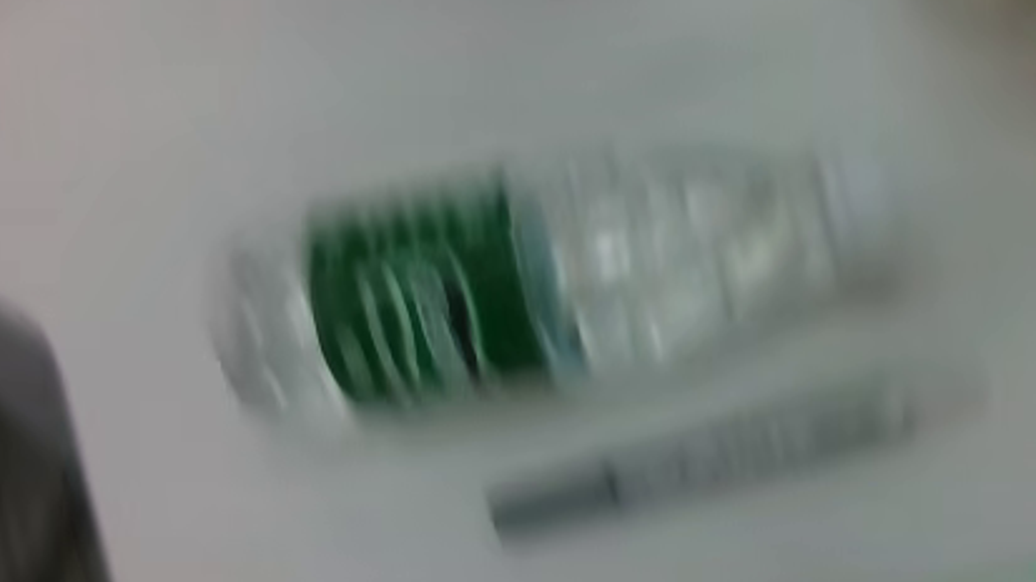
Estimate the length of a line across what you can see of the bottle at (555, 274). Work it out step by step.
Actual size ~ 18.6 cm
Endpoints: (214, 329), (891, 221)
Apparent size = sqrt((891 - 214)**2 + (329 - 221)**2) = 686 px
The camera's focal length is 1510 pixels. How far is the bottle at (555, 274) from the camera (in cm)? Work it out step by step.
Distance = focal length * actual size / apparent size = 1510 * 18.6 / 686 = 40.9 cm
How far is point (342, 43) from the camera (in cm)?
52.6
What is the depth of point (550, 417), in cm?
41.0
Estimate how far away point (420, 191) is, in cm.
47.4
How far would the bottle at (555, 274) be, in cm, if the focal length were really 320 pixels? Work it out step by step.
Distance = focal length * actual size / apparent size = 320 * 18.6 / 686 = 8.7 cm
